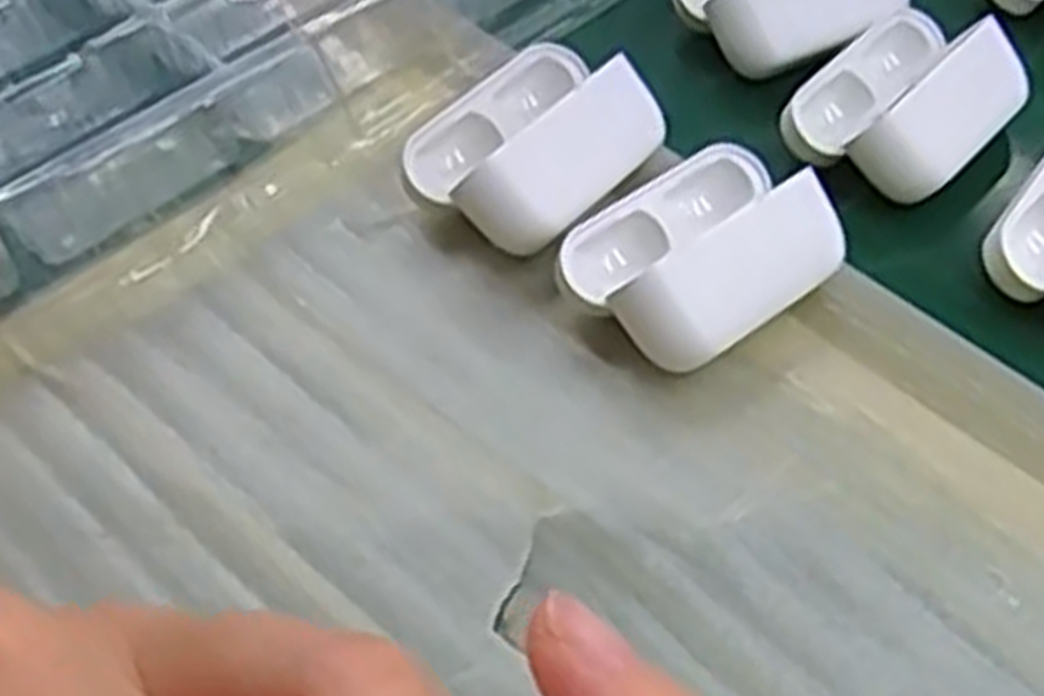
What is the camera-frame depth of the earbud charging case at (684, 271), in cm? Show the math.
Opposite edges: (586, 310), (813, 169)
Physical size across the line of sight: about 6.8 cm
Size in pixels = sqrt((813 - 586)^2 + (310 - 169)^2) = 267 px
Focal length: about 1310 px
Distance = focal length * physical size / size in pixels = 1310 * 6.8 / 267 = 33.4 cm
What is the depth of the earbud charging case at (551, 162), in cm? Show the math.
Opposite edges: (439, 204), (621, 52)
Physical size across the line of sight: about 6.5 cm
Size in pixels = sqrt((621 - 439)^2 + (204 - 52)^2) = 237 px
Distance = focal length * physical size / size in pixels = 1310 * 6.5 / 237 = 35.9 cm
